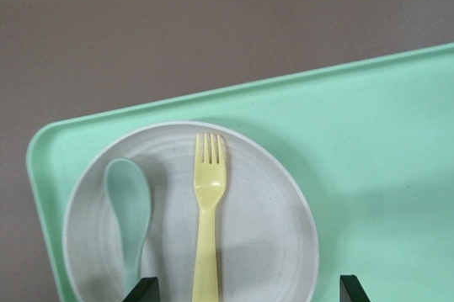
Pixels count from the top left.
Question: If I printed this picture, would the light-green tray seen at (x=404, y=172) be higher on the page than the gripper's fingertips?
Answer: Yes.

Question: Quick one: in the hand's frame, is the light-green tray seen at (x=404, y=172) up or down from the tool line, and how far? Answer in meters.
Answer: Up by 0.04 meters.

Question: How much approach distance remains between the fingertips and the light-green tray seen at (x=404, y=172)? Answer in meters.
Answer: 0.09 meters.

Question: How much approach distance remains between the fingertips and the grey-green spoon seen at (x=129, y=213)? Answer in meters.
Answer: 0.11 meters.

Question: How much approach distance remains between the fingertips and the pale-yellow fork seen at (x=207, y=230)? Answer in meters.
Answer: 0.10 meters.

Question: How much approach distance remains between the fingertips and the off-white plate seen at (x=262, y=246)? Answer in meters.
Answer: 0.10 meters.

